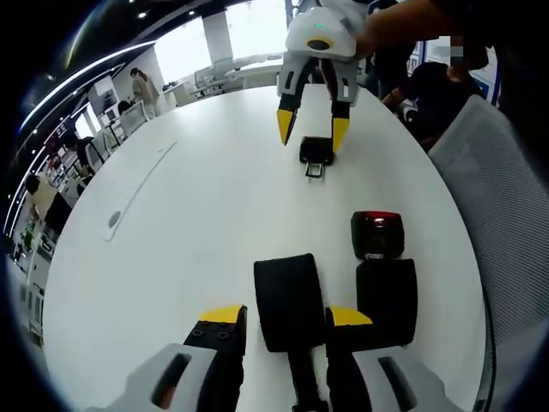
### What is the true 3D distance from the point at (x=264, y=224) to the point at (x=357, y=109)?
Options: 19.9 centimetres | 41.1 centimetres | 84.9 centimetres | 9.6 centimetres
41.1 centimetres

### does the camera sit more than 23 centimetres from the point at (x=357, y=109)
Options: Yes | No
Yes

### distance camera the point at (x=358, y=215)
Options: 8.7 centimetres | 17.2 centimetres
17.2 centimetres

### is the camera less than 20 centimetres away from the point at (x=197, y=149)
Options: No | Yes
No

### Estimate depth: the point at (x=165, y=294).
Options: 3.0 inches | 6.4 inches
6.4 inches

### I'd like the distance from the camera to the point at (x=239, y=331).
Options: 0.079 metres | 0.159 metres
0.079 metres

